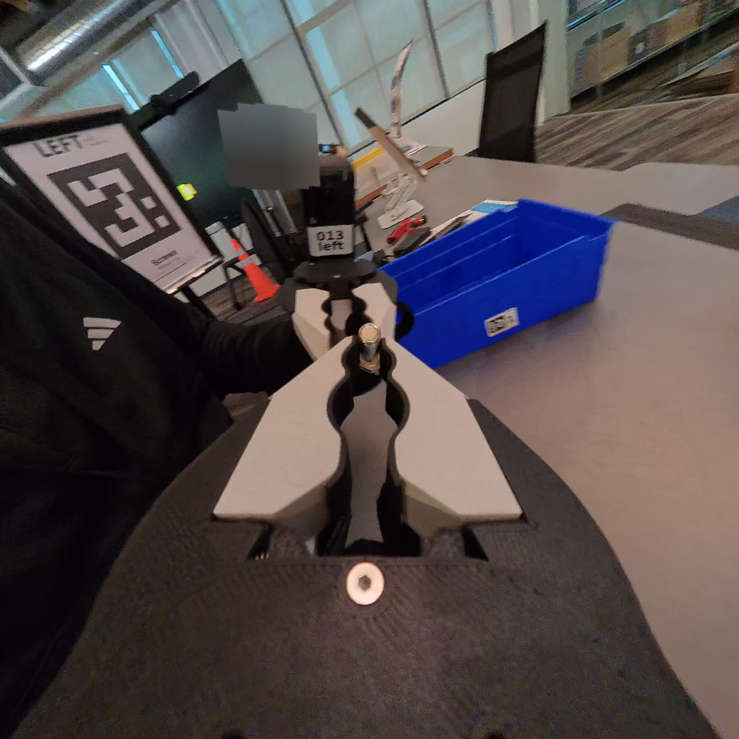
Q: The surface at (361, 446) from the surface at (166, 119), distance in meters? Format: JSON
A: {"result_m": 3.97}
Q: Quick one: the surface at (248, 36) or the surface at (361, 446), which is farther out from the camera? Format: JSON
A: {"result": "surface at (248, 36)"}
Q: How far from the camera would you say the surface at (690, 236) is in meters? Format: JSON
A: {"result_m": 0.43}
Q: Depth of the surface at (92, 309) from the viewer in meters? Format: JSON
A: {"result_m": 0.28}
Q: distance camera the surface at (412, 61)
Give it in meters. Format: JSON
A: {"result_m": 3.94}
Q: what is the distance from camera to the surface at (355, 127) minus the distance to the surface at (166, 119)
Give it in meters. Format: JSON
A: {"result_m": 1.36}
Q: What's the spatial distance between the surface at (355, 127) and the surface at (92, 309) in meters? Format: JSON
A: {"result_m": 5.16}
Q: The surface at (690, 236) and the surface at (248, 36): distance in meters? Format: JSON
A: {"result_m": 5.24}
